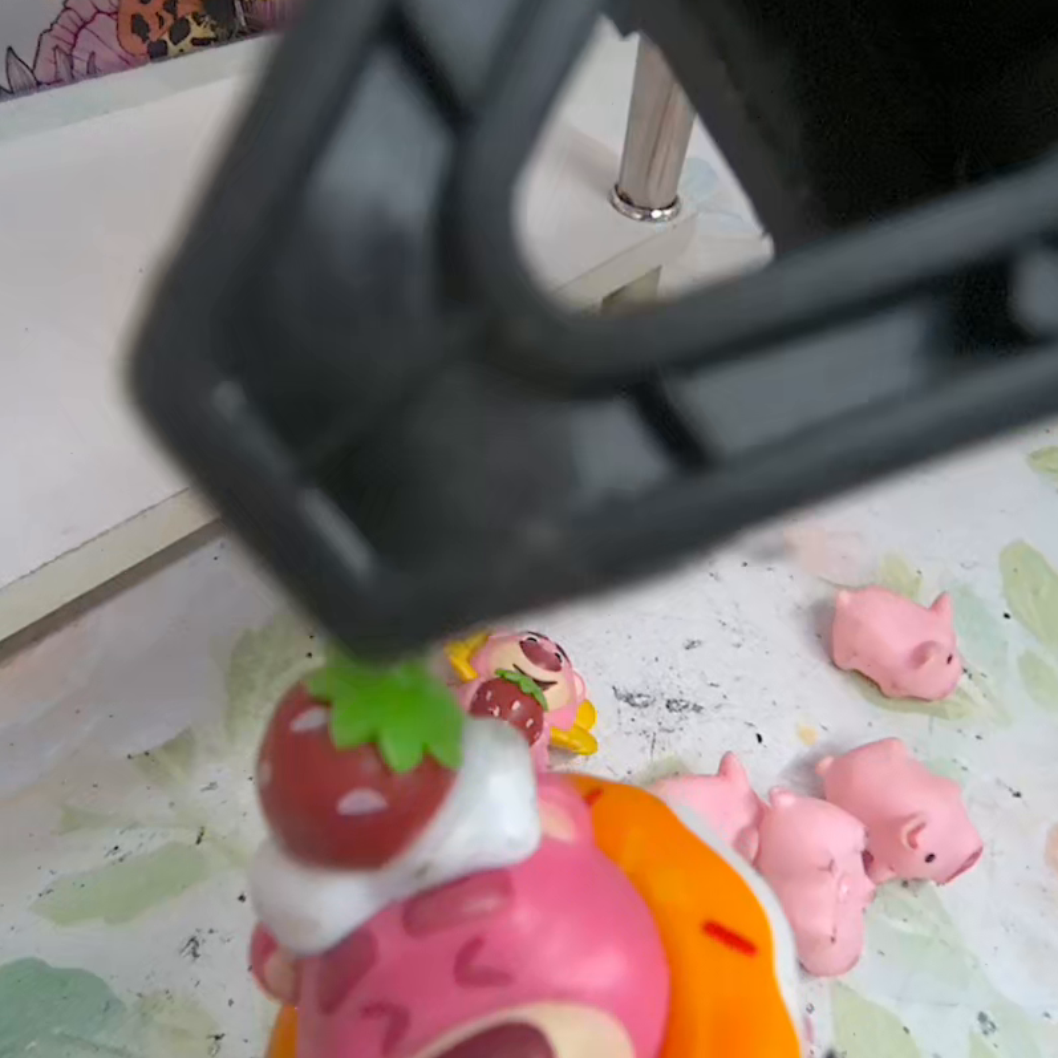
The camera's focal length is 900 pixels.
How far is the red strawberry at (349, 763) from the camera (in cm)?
7.4
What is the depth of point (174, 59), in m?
0.541
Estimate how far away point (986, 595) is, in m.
0.363
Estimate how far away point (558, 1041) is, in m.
0.073
